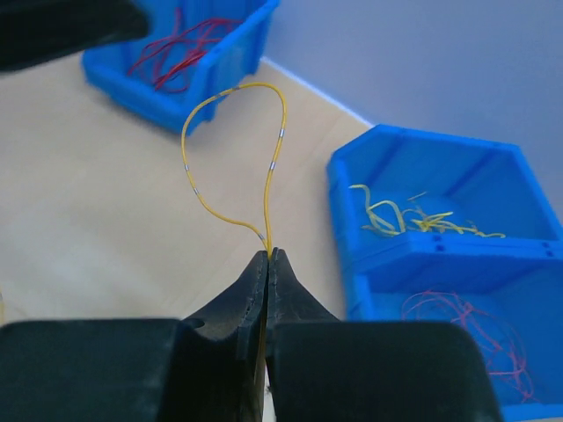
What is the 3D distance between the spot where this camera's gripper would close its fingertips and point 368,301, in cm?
22.5

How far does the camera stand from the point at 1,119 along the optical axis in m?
0.412

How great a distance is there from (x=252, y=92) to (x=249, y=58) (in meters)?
0.051

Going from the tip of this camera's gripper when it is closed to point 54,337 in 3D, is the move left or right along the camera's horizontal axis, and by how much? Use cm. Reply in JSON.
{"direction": "left", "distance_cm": 1.7}

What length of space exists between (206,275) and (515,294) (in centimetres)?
36.9

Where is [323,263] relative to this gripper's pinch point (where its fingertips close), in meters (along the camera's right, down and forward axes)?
(0.053, 0.041, 0.270)

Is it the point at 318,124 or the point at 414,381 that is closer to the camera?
the point at 414,381

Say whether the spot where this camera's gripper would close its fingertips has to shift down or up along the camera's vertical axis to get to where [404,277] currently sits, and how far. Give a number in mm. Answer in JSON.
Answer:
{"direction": "down", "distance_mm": 50}

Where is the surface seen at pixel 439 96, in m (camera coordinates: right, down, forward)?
(0.225, -0.168, 0.496)

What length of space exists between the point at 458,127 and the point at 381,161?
16.2 centimetres

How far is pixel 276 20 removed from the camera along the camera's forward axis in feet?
1.789

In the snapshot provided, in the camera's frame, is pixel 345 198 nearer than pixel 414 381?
No

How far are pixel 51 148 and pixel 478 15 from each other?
0.531 meters

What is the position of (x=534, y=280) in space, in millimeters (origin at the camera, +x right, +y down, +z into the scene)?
(290, 78, 396)

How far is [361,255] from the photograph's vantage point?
35.9 centimetres

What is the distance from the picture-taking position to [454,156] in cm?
44.8

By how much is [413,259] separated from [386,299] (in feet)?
0.301

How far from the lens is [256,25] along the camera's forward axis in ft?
1.518

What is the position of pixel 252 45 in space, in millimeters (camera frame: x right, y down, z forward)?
(-46, -251, 516)

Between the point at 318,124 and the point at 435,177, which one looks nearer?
the point at 435,177

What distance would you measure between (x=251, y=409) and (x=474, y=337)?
1.384 feet

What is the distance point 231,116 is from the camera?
0.507m

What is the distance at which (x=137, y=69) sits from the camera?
1.625 feet

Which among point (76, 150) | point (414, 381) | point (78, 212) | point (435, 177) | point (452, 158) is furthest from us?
point (435, 177)

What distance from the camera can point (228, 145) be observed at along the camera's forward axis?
1.567 feet

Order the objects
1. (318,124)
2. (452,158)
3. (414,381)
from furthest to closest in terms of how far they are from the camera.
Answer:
1. (318,124)
2. (452,158)
3. (414,381)

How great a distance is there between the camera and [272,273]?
0.113 m
